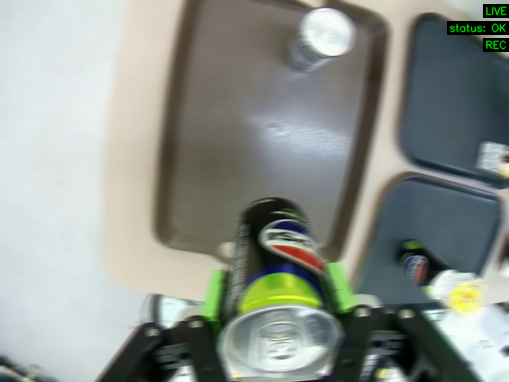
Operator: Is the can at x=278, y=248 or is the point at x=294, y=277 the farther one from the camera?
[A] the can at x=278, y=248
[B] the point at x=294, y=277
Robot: A
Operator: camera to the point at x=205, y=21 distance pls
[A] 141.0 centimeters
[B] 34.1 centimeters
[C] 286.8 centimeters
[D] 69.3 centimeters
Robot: B
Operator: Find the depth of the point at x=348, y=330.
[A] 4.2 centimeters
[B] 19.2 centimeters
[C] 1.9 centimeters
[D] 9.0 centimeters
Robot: D
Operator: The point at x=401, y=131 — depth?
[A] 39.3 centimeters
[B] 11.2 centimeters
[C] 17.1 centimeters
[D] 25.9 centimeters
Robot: A
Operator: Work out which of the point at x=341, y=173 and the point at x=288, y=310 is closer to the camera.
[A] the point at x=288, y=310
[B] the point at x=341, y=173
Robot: A
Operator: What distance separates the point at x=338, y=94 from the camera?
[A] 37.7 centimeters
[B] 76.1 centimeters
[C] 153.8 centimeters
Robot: A
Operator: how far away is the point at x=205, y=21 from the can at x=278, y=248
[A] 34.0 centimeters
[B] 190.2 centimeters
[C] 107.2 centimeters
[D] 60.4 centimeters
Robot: A
